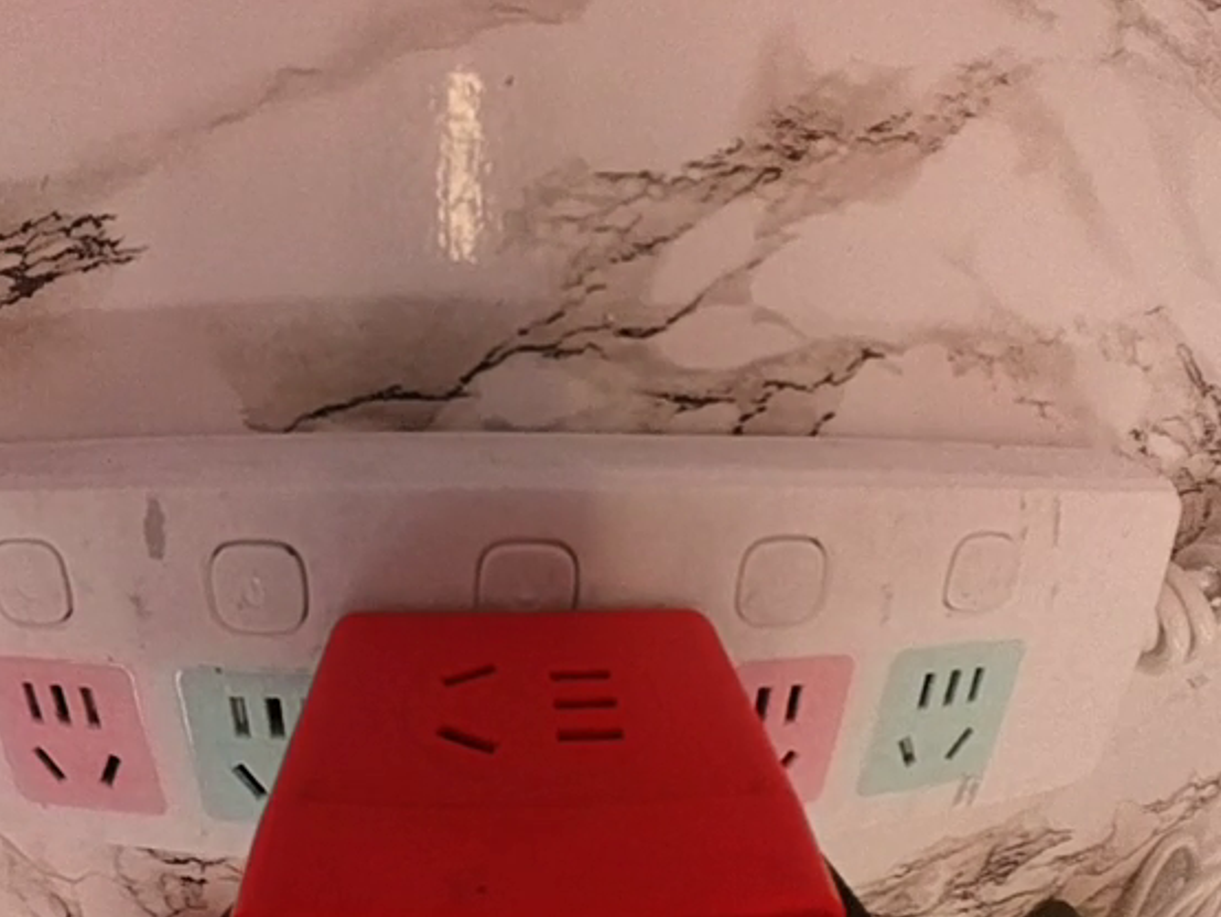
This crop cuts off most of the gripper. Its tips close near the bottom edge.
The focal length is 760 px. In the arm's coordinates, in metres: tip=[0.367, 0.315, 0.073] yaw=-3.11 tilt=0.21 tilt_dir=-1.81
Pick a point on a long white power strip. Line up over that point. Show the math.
Long white power strip: pixel (76, 631)
Going straight down, the gripper lands at: (493, 685)
Gap right in the image ≈ -0.071 m
Gap up in the image ≈ 0.027 m
Image right, in the arm's axes = (cos(yaw), sin(yaw)) = (cos(-3.11), sin(-3.11)) = (-1.000, -0.032)
Image up, in the arm's axes = (-sin(yaw), cos(yaw)) = (0.032, -1.000)
Move = gap right × image right + gap up × image up = -0.071 × (-1.000, -0.032) + 0.027 × (0.032, -1.000) = (0.072, -0.025) m
Target = tip + move = (0.367, 0.315) + (0.072, -0.025) = (0.439, 0.290) m
Distance to move = √(0.072² + (-0.025)²) = 0.076 m
Lined up before the move (within 0.02 m)? 0.076 ≥ 0.02, so no
